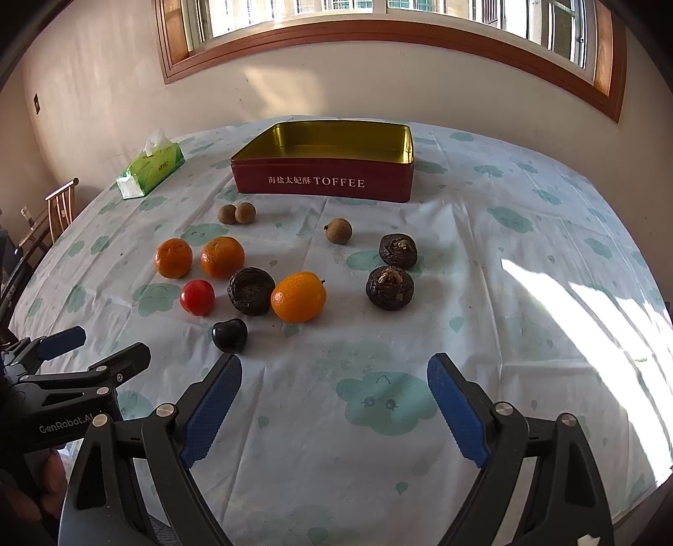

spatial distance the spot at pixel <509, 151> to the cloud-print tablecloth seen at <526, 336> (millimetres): 497
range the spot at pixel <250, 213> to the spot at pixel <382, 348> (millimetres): 201
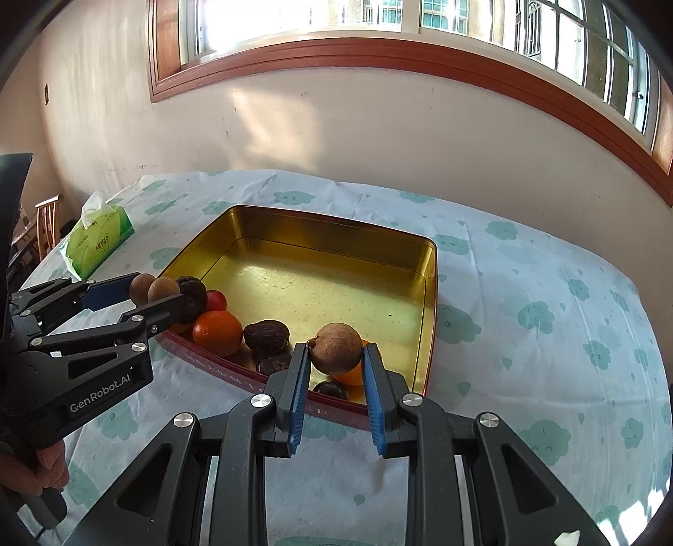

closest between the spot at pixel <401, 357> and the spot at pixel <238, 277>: spot at pixel <401, 357>
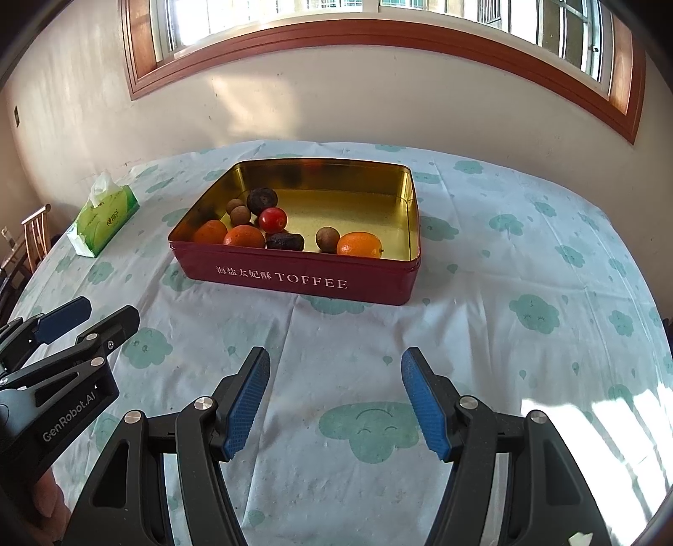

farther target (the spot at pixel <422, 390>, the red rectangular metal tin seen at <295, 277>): red rectangular metal tin seen at <295, 277>
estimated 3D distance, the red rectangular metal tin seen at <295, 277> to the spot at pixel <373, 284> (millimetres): 65
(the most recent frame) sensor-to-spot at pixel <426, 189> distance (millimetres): 341
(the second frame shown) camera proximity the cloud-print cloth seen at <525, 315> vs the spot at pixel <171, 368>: spot at pixel <171, 368>
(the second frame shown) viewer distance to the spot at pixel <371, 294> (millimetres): 255
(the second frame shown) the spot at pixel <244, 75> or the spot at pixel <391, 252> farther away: spot at pixel <244, 75>
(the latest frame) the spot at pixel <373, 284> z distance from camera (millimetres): 202
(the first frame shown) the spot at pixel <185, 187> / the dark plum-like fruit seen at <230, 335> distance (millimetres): 341
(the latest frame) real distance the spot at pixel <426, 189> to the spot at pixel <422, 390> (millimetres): 325
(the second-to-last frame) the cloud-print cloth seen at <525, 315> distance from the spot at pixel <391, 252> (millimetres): 172
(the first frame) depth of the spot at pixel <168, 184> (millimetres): 391
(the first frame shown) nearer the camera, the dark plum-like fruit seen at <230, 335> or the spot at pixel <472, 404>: spot at pixel <472, 404>
